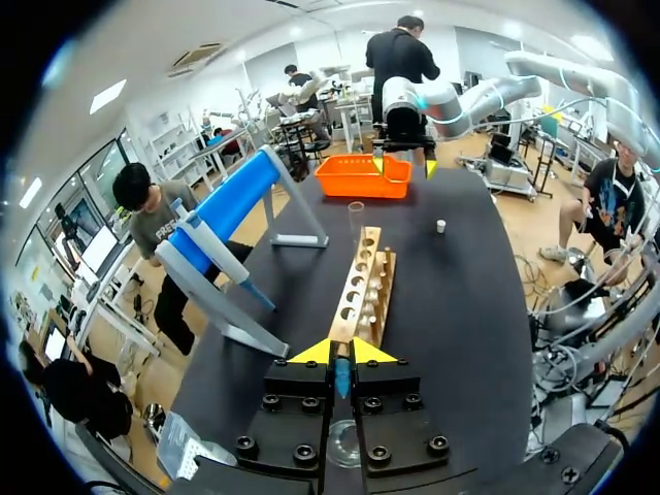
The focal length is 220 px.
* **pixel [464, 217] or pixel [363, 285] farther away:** Pixel [464, 217].
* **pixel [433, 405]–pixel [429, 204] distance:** 522 millimeters.
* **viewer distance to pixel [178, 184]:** 904 millimeters.
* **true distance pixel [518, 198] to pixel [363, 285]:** 2366 millimeters.
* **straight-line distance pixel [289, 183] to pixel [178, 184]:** 944 millimeters.
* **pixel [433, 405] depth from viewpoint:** 263 millimeters.
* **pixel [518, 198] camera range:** 1684 millimeters.
